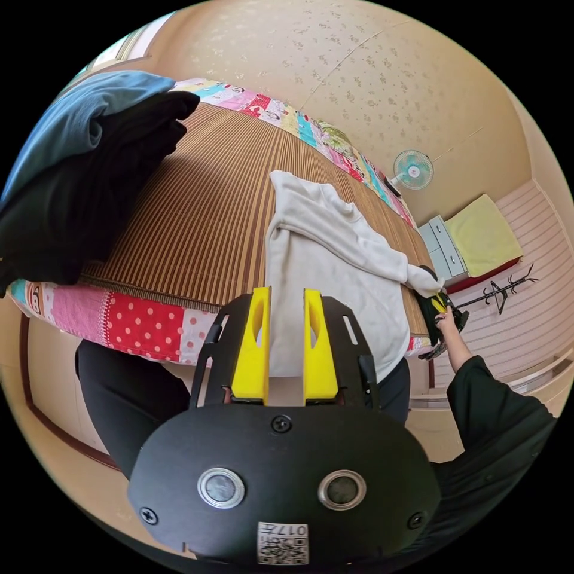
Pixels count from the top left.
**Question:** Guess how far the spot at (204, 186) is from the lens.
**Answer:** Around 28.2 centimetres

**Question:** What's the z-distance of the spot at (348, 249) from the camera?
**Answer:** Around 42.1 centimetres

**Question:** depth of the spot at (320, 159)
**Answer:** Around 64.5 centimetres

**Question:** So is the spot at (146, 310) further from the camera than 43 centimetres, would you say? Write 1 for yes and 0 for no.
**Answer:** 0

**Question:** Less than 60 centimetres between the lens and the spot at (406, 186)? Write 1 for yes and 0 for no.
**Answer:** 0

